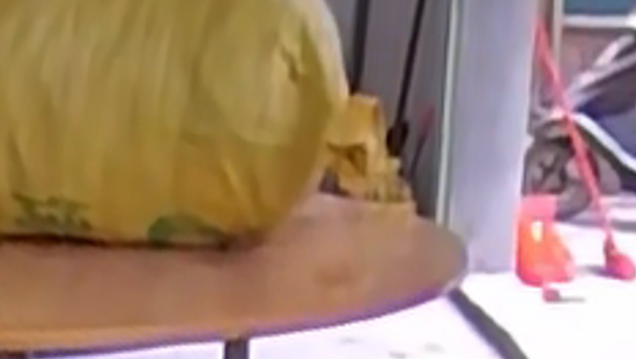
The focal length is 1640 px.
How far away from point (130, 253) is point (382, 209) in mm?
391

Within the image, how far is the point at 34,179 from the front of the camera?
156.1 centimetres

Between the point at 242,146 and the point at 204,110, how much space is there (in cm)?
4.8

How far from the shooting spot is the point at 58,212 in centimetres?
156.0

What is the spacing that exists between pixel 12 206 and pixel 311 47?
0.350 m

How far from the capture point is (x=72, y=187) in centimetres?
154.2

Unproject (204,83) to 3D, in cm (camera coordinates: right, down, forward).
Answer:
(-10.1, -8.5, 146.2)

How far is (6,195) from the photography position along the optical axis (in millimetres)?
1583

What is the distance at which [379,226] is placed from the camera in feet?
6.034

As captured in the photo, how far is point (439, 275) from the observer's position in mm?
1691

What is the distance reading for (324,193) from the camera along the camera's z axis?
1.838 metres

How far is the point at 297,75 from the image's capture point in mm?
1460

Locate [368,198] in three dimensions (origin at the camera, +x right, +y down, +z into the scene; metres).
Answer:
(0.057, 0.022, 1.866)

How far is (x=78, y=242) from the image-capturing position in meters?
1.571

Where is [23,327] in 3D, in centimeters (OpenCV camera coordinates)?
(-22.8, 11.5, 125.9)
